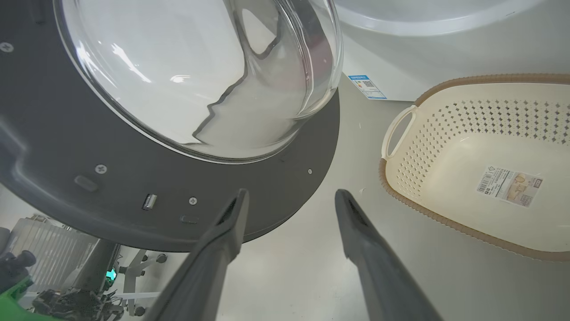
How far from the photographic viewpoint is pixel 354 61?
0.529 meters

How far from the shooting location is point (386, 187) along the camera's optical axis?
381 mm

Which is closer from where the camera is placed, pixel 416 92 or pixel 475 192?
pixel 475 192

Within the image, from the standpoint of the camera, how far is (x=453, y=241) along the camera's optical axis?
0.395m

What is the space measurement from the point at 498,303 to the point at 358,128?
508 millimetres

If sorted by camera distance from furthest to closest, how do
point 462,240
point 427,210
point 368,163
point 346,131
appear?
point 346,131
point 368,163
point 462,240
point 427,210

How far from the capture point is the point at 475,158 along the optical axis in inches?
16.60

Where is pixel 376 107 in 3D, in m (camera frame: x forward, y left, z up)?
(0.681, -0.283, 0.162)

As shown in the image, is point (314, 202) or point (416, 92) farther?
point (314, 202)

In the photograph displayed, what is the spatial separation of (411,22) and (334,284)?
550 mm

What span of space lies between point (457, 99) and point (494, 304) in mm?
344

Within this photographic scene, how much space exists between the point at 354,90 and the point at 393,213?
18.51 inches

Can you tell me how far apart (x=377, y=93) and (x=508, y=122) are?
0.305 m

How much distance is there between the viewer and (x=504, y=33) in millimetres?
273

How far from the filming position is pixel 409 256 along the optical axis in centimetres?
43.7

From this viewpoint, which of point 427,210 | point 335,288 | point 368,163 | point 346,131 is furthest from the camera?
point 346,131

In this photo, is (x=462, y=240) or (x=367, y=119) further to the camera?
(x=367, y=119)

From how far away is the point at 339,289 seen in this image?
19.40 inches

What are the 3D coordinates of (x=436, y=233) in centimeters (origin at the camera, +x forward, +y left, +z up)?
(42.2, -29.5, -14.6)

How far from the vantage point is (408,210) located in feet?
1.572

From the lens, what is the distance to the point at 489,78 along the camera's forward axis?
1.107 feet

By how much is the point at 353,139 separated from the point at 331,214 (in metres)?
0.250

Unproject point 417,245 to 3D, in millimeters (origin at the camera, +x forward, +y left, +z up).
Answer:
(436, -266, -176)
